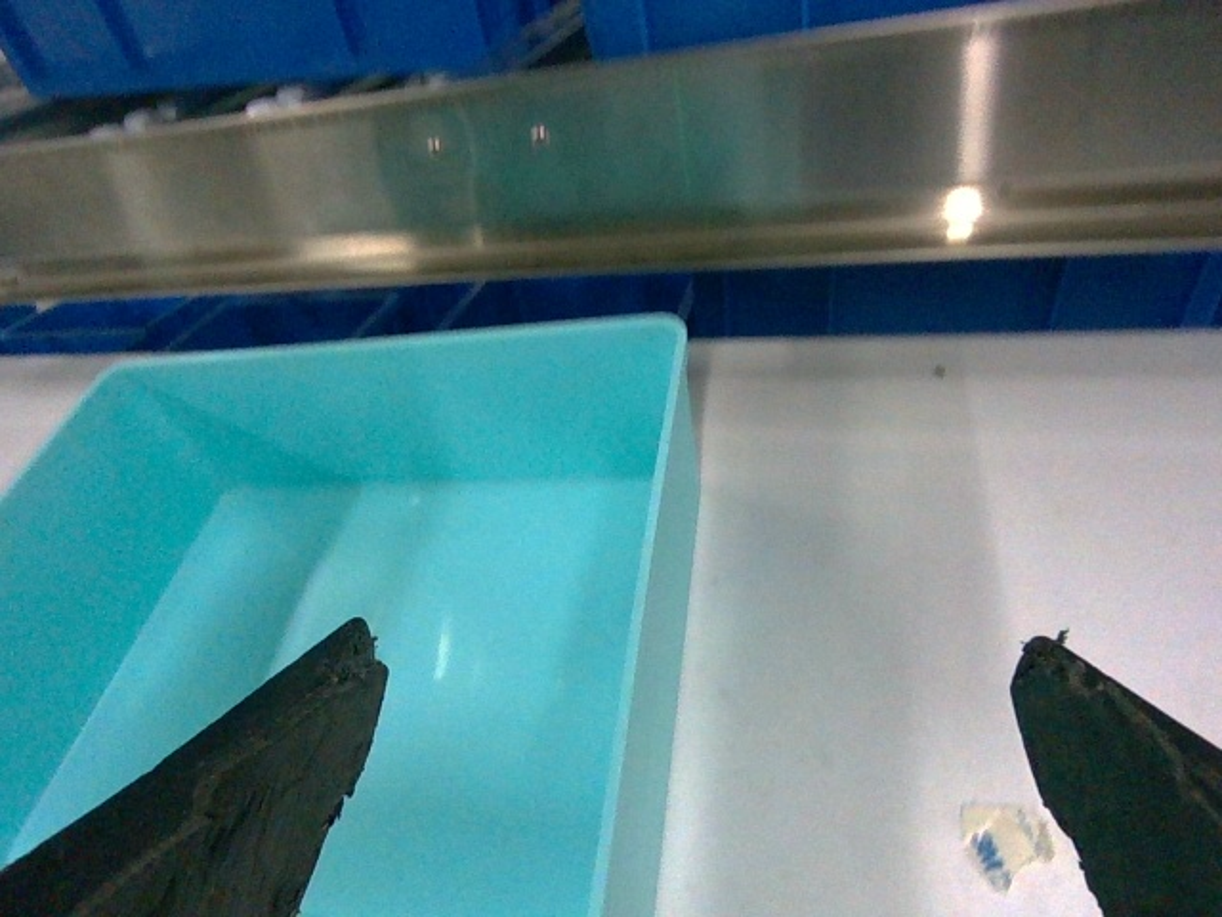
the small torn sticker scrap z-depth:
10.6in
the small torn sticker scrap span across:
1.1in
